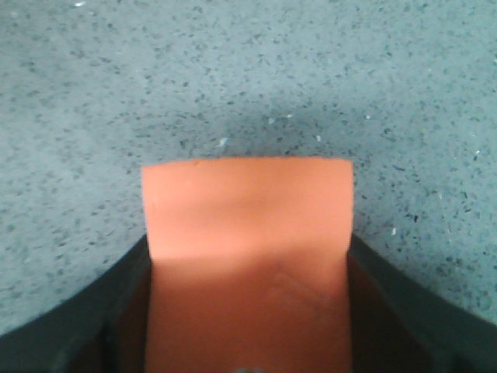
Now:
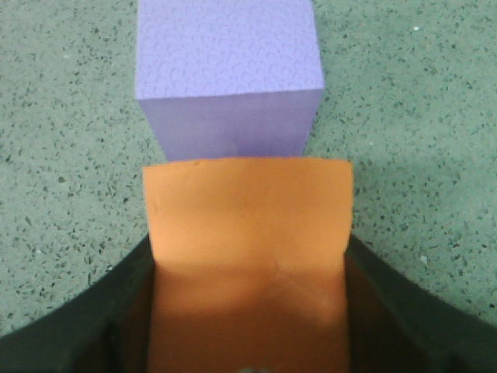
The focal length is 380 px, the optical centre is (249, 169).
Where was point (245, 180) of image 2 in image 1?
moved
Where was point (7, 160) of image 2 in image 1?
out of view
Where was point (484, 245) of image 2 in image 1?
[89, 245]
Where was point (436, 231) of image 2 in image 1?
[42, 232]
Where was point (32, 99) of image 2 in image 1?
out of view
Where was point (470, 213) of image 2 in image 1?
[83, 211]
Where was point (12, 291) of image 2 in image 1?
out of view
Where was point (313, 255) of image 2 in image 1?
moved
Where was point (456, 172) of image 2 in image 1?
[80, 167]
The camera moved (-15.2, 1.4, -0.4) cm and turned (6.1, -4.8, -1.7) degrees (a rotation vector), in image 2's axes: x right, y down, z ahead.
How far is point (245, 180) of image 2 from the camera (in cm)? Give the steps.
Match in image 1: it moved, so can't triangulate
Depth by eye ≈ 9.7 cm
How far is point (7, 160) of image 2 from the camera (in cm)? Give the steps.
Match in image 1: out of view, so can't triangulate
Depth by eye ≈ 17.6 cm
